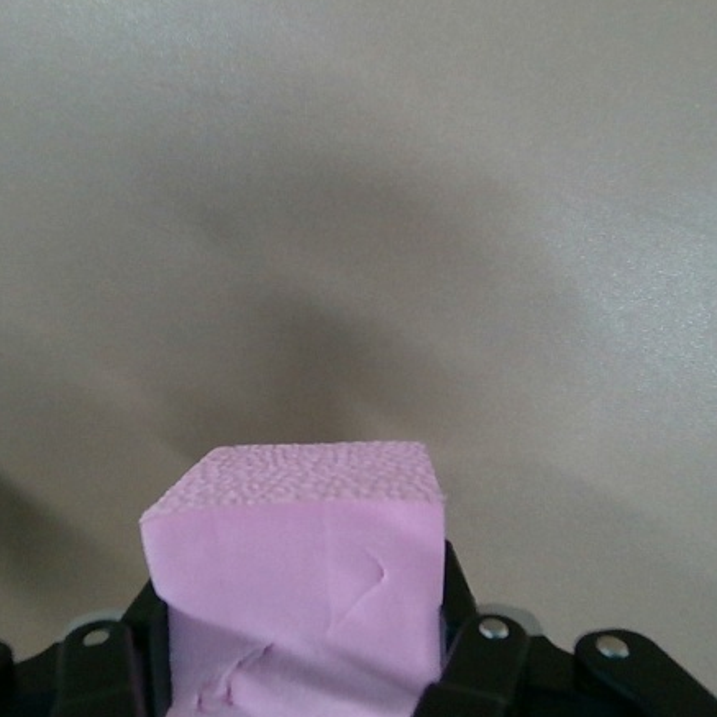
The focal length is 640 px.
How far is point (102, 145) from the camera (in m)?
0.268
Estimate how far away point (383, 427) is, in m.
0.263
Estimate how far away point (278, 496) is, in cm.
12.4
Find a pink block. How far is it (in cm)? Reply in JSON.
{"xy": [294, 555], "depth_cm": 12.1}
